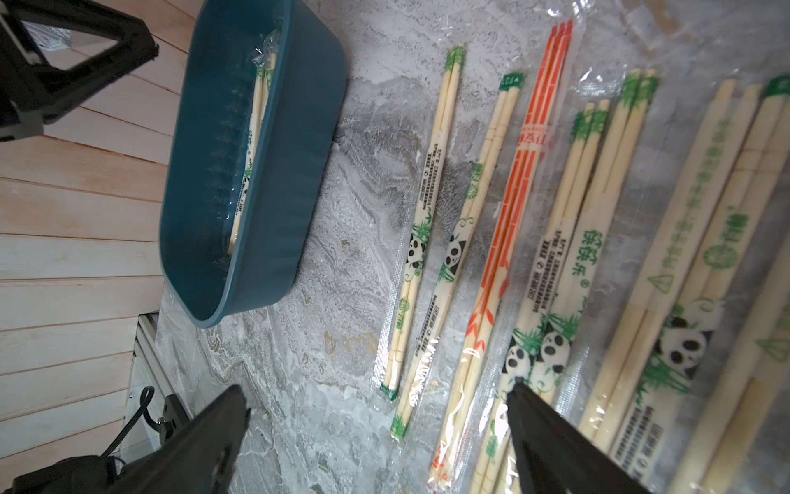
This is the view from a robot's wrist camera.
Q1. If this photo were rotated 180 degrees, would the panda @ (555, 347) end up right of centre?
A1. No.

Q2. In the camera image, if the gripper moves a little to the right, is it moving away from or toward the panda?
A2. Toward.

